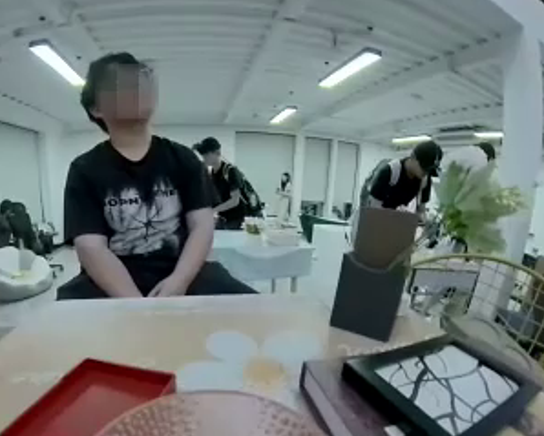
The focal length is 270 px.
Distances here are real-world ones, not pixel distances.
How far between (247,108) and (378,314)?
5.23m

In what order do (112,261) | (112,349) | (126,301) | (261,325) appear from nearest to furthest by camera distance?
(112,349) → (261,325) → (126,301) → (112,261)

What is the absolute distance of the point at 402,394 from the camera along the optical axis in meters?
0.16

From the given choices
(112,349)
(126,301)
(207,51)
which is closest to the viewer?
(112,349)

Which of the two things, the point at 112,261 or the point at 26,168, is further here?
the point at 26,168

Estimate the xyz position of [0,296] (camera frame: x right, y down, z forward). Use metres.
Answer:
(-2.923, 0.651, 2.031)

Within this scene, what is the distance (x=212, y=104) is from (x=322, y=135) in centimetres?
230.9

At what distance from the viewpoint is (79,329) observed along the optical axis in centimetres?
27.9

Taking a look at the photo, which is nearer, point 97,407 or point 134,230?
point 97,407

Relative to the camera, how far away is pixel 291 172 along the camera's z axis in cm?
587.0

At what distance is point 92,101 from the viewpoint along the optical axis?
70.5 cm

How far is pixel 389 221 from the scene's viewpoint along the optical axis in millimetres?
374

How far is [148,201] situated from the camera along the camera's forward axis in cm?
76.7

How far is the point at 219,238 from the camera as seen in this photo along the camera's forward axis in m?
2.01

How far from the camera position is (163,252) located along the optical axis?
2.515 ft

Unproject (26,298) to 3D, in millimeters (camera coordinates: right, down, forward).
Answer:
(-2676, 716, 2195)

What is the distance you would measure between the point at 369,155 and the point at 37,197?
6.62 meters

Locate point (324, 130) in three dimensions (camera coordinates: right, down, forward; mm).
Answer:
(1090, -1832, 6000)

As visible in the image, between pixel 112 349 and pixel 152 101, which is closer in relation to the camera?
pixel 112 349

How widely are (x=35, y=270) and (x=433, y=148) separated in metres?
3.94

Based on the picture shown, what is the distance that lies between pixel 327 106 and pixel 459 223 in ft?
17.62

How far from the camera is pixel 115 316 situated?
326 mm

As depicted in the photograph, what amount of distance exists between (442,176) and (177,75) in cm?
413.7
